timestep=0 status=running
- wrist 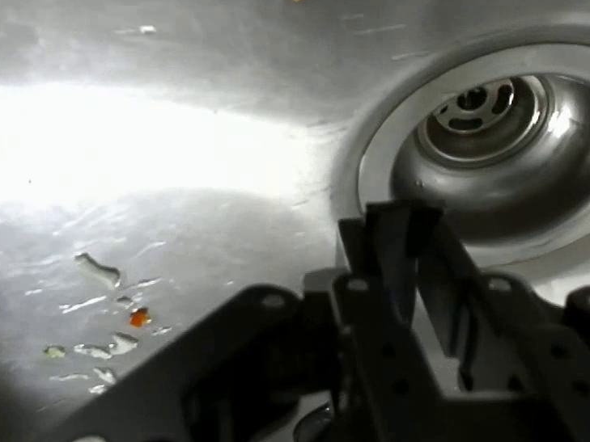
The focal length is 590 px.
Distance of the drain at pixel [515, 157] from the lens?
Its depth is about 204 mm.

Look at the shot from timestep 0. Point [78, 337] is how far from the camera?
Around 264 mm.

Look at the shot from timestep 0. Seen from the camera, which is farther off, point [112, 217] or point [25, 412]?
Farther: point [25, 412]

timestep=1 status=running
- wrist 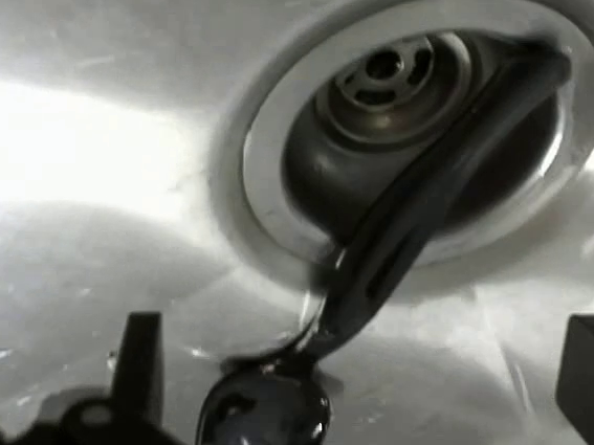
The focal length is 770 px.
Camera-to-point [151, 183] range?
Around 214 mm.

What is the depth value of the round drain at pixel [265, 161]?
About 215 mm from the camera.

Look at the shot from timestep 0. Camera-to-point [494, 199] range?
216 mm.

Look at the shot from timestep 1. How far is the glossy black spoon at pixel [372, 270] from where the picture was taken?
About 241 mm.

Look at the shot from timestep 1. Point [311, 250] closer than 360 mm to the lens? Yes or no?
Yes

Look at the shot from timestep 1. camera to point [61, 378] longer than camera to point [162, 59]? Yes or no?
Yes

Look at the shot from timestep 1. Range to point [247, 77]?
194 mm, roughly.

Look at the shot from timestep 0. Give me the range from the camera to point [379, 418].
Somewhere near 82 mm.

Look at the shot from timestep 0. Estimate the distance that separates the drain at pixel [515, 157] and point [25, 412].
Just about 270 mm.

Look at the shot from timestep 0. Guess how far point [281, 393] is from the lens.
Its depth is about 124 mm.

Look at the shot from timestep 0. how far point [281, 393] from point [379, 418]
Straight line: 45 mm.

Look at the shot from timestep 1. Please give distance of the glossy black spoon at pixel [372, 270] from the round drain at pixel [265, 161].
approx 52 mm

